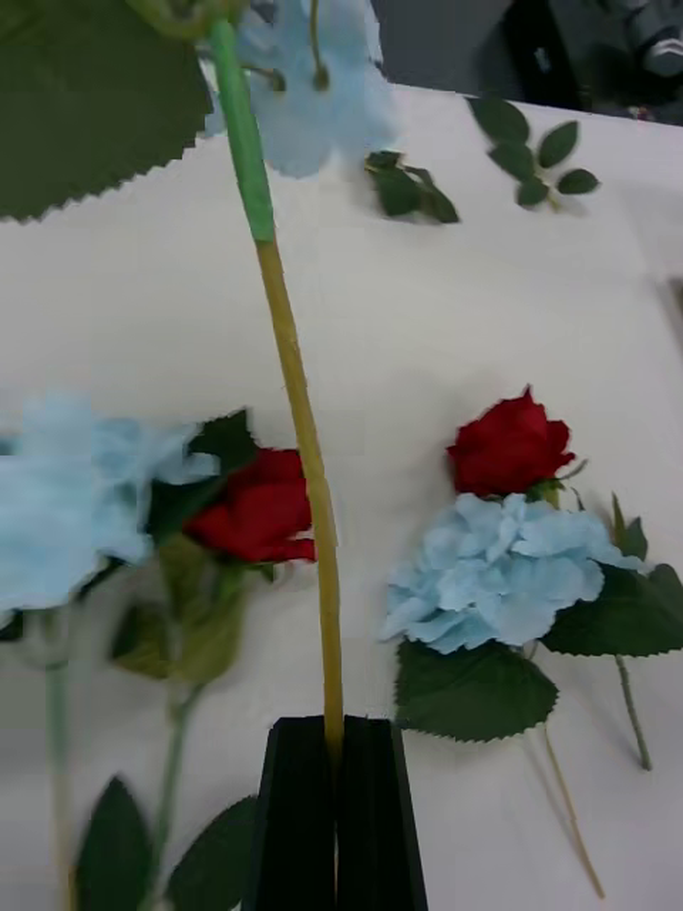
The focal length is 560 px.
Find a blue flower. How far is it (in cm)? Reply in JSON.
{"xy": [512, 571], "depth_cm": 33.4}
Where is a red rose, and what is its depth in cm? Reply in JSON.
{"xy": [511, 444], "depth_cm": 36.6}
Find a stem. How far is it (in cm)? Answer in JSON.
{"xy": [625, 678], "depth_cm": 43.0}
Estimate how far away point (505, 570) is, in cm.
33.6
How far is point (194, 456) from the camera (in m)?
0.262
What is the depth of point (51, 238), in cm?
31.9
